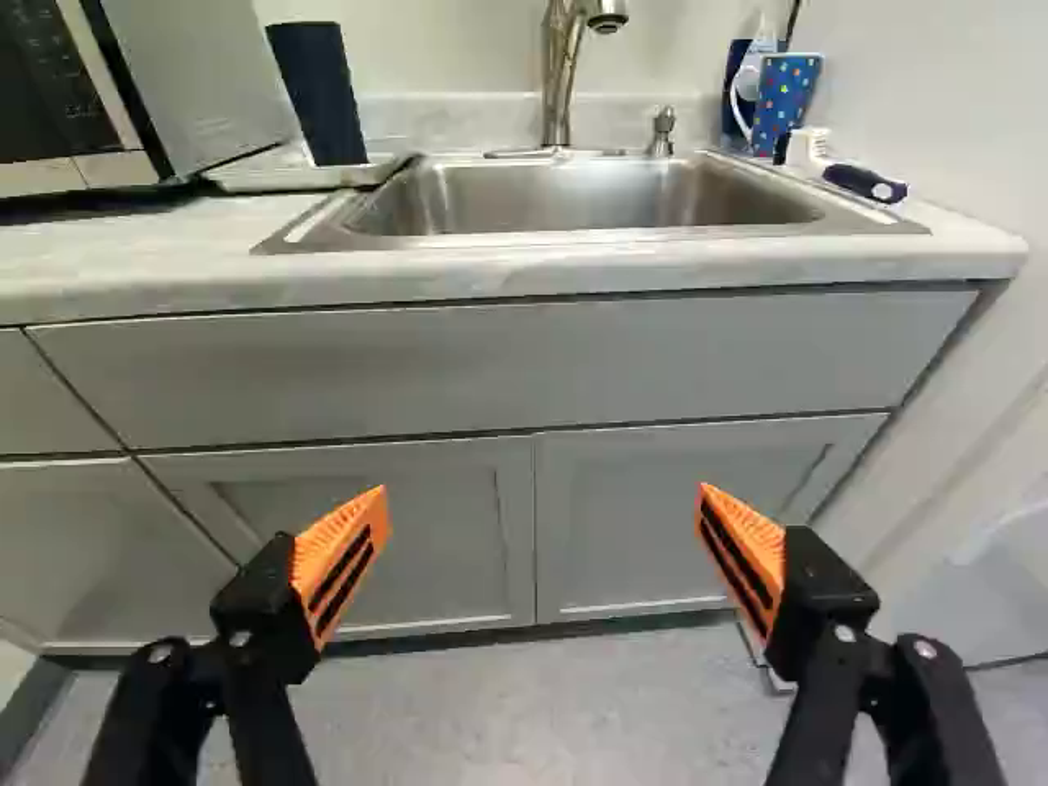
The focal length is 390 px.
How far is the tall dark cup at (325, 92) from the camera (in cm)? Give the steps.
Physical span ≈ 7.8 cm
Opposite edges: (290, 100), (351, 87)
Span in pixels = √((351 - 290)² + (100 - 87)²) = 62 px
Depth = focal length × physical span / span in pixels = 390 × 7.8 / 62 = 49.1 cm
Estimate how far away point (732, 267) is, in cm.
33.9
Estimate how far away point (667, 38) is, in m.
0.698
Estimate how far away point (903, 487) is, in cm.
48.7
